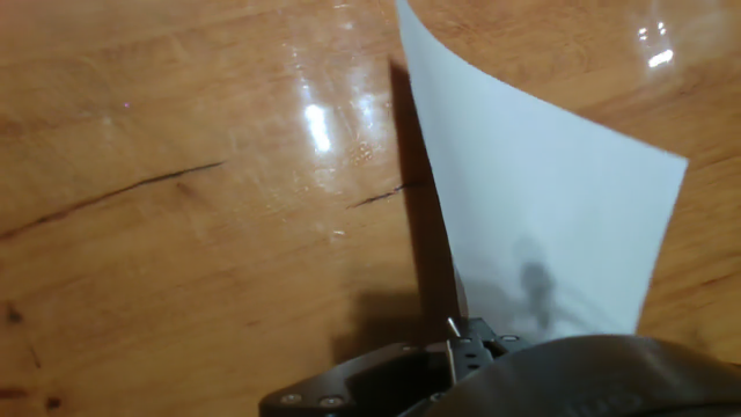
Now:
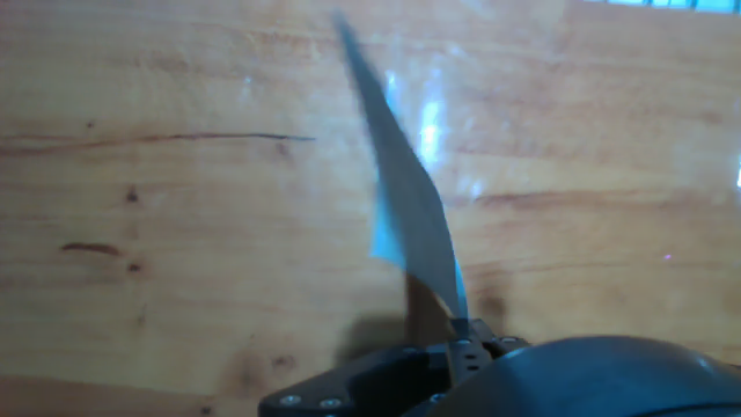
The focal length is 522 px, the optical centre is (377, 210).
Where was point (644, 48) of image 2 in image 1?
out of view
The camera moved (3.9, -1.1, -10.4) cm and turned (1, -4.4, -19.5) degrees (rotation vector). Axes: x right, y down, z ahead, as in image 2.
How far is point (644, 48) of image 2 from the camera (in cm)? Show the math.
Match in image 1: out of view, so can't triangulate
Depth ~ 30.8 cm
